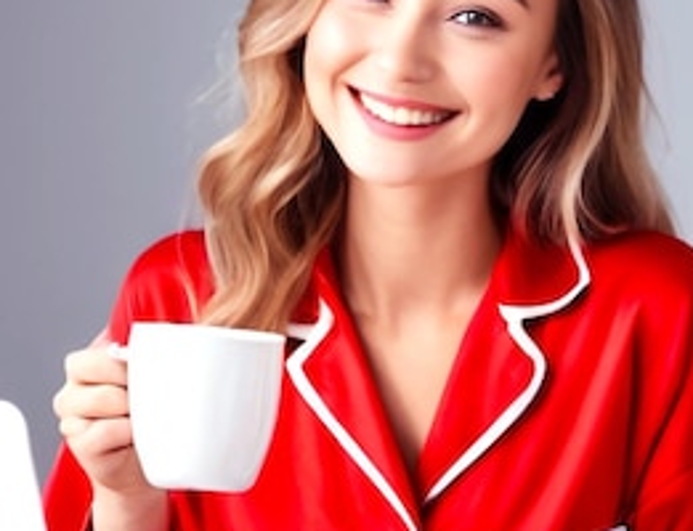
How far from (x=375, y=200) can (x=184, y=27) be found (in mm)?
1338

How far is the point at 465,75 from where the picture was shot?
174 cm

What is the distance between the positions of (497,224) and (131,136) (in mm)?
1315

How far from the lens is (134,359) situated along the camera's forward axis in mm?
1417

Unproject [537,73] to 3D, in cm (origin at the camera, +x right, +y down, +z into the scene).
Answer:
(14, -14, 181)

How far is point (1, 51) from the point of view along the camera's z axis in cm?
318

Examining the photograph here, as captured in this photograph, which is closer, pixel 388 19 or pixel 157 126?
pixel 388 19

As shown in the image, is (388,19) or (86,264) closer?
(388,19)

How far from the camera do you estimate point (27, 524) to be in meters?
1.30

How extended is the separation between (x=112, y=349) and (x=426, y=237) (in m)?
0.40

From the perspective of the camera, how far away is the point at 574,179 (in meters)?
1.83

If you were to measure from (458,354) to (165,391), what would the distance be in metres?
0.41

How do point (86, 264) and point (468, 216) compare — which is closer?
point (468, 216)

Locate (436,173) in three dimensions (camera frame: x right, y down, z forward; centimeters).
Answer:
(7, -7, 177)

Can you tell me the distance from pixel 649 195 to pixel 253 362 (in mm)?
572

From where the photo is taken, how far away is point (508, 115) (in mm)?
1773

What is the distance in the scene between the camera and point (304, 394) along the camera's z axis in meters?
1.75

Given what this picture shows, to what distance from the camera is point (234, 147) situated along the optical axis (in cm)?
188

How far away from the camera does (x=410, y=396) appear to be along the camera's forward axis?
1795 mm

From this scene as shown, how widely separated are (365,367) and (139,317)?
0.20 m

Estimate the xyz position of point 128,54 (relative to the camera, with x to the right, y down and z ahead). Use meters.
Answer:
(-0.28, -0.27, 3.15)
